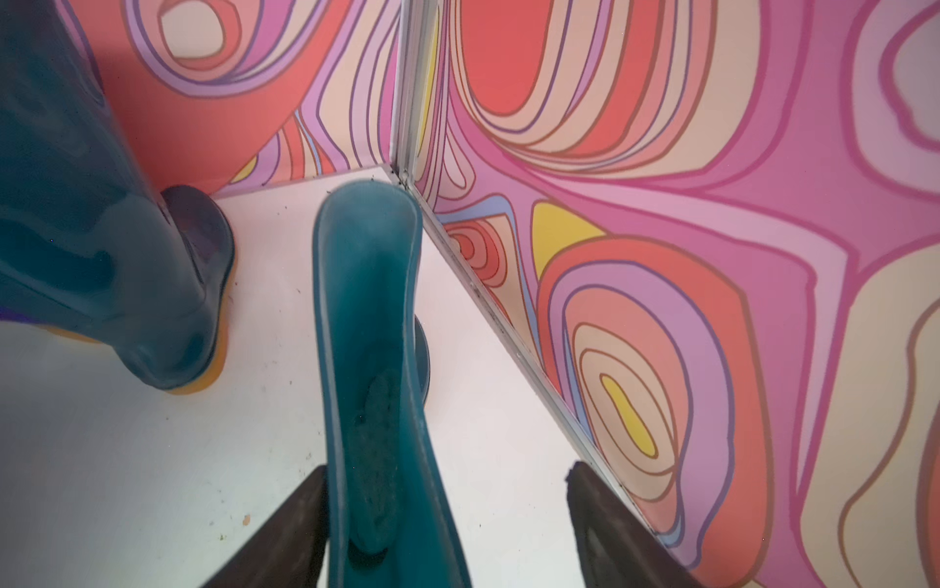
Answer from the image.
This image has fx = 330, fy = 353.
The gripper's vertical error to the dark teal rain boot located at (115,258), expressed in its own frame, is 1.2 cm up.
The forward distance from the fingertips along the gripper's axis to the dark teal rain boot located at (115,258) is 13.6 cm.
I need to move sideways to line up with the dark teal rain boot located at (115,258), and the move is 22.1 cm to the left.
